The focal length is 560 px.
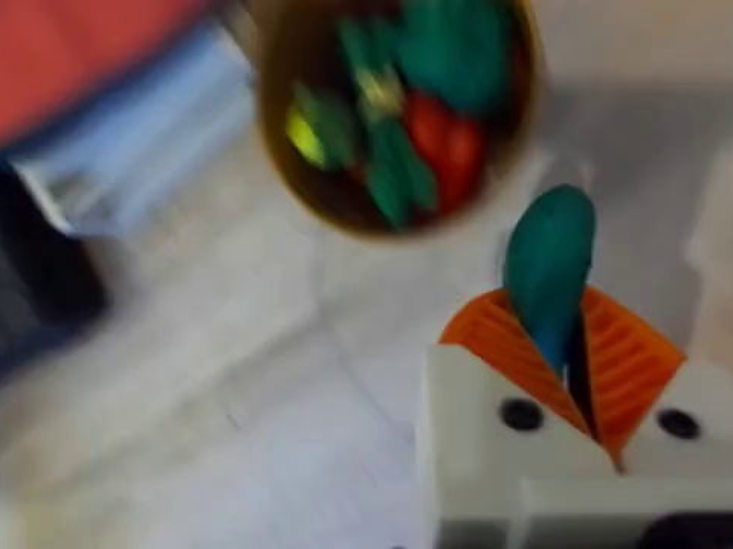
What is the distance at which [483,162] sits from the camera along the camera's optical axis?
29.1 cm

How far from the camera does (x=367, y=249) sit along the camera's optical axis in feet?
1.24

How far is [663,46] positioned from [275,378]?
0.33 meters

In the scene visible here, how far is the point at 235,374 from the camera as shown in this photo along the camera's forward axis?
428 millimetres

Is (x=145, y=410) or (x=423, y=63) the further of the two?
(x=145, y=410)

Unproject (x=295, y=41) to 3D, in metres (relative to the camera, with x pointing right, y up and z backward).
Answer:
(-0.036, 0.119, -0.287)

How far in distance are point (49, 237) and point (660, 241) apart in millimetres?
429

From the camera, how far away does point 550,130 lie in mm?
325

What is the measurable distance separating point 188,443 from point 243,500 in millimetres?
64

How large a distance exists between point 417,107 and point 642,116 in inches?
5.21

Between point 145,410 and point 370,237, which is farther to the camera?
point 145,410

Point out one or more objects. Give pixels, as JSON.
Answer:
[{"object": "teal-green vegetable", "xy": [548, 278]}]

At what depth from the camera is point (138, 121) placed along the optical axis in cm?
38.3

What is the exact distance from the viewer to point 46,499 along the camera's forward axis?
516mm

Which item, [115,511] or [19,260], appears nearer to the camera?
[19,260]

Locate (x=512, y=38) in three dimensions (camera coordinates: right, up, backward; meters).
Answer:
(0.068, 0.109, -0.255)

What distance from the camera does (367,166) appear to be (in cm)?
27.5

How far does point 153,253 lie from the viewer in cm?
44.0
